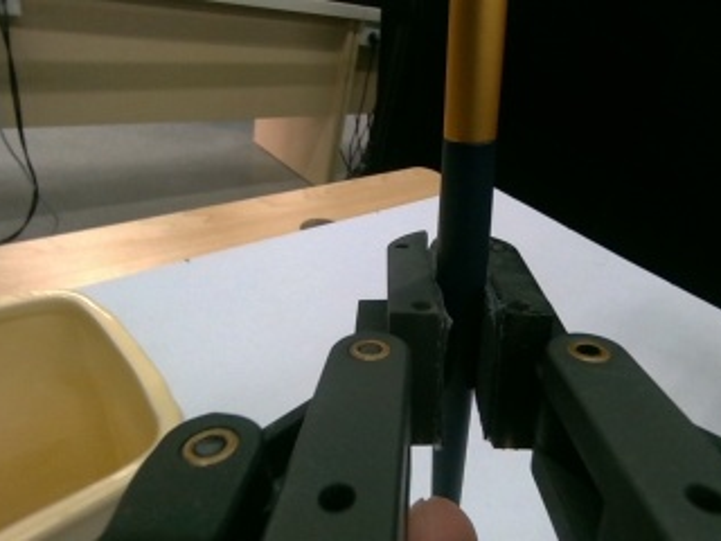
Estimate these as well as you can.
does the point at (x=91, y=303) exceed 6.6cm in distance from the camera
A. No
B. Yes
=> B
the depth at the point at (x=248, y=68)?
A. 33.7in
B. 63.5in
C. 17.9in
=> B
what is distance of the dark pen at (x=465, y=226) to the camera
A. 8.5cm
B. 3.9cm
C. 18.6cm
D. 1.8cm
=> A
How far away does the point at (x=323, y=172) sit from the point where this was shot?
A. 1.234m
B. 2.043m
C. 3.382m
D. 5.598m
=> B
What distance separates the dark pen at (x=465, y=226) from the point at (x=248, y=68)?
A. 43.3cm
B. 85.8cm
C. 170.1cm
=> C
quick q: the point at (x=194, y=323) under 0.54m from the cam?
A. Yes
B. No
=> A
